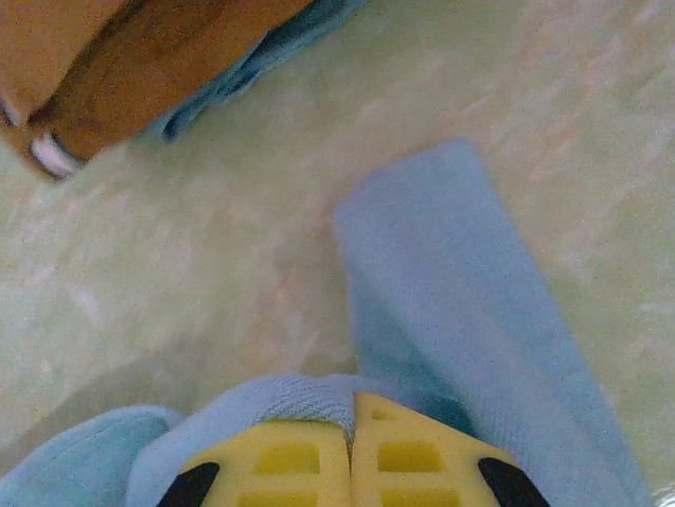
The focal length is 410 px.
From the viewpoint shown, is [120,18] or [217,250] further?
[217,250]

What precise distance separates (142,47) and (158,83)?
0.018 m

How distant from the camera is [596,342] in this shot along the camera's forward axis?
19.0cm

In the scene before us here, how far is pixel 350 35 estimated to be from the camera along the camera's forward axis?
0.256m

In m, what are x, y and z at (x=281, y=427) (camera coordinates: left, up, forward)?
(0.010, -0.032, 0.075)

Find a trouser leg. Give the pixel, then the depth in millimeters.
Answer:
(444, 275), 203 millimeters

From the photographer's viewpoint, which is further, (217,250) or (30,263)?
(30,263)

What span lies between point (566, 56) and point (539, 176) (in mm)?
67

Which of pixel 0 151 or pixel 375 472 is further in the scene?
pixel 0 151

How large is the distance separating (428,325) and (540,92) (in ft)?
0.451

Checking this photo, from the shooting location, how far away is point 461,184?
21.8cm

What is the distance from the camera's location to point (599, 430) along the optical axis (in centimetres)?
17.7

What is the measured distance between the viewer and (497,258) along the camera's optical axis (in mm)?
205

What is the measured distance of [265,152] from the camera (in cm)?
26.0

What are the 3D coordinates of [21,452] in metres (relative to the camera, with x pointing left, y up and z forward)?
(0.214, -0.135, 0.278)

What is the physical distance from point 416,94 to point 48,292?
0.941 ft

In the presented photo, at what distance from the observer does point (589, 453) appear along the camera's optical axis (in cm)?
16.7

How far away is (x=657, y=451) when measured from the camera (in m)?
0.176
